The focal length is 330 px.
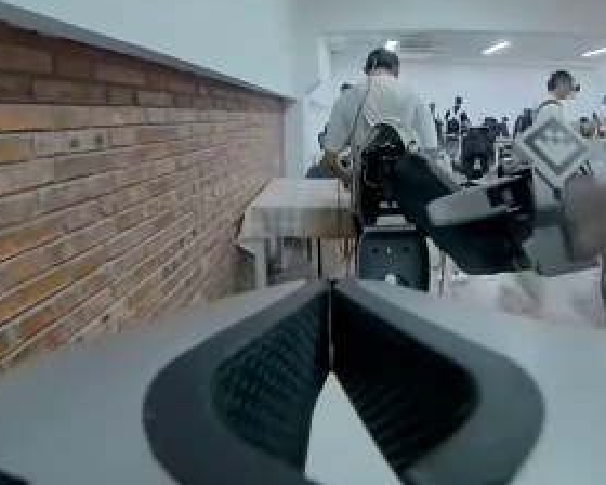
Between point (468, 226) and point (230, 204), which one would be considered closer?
point (468, 226)

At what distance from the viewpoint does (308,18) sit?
2.66 meters

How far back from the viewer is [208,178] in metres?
1.46

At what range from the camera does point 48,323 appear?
663 mm

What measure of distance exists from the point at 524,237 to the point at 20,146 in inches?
32.44

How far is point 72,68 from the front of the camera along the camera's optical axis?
596 millimetres

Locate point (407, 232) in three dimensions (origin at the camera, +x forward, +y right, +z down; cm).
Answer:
(140.3, 44.8, -2.9)

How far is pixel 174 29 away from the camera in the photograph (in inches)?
29.53

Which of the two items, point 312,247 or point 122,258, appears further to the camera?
point 312,247

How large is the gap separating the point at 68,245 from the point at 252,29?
4.395 ft

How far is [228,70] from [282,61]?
47.11 inches

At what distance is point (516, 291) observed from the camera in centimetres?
229.4

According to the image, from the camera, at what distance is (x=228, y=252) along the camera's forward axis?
1.78 m

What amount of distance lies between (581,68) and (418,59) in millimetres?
2698

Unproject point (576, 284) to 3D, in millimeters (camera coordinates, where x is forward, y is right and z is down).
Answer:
(2220, 2097, 485)

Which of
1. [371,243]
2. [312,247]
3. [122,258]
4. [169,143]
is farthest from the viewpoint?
[312,247]

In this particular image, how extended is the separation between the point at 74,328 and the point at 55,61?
0.61 m

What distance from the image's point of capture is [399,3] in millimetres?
2488

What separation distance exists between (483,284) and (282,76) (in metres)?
2.24

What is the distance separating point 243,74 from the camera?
137.4 centimetres

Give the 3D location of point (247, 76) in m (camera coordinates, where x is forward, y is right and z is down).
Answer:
(1.435, -0.281, -0.784)

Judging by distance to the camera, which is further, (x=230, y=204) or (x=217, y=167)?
(x=230, y=204)

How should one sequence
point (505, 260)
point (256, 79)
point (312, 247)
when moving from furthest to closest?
point (312, 247)
point (256, 79)
point (505, 260)
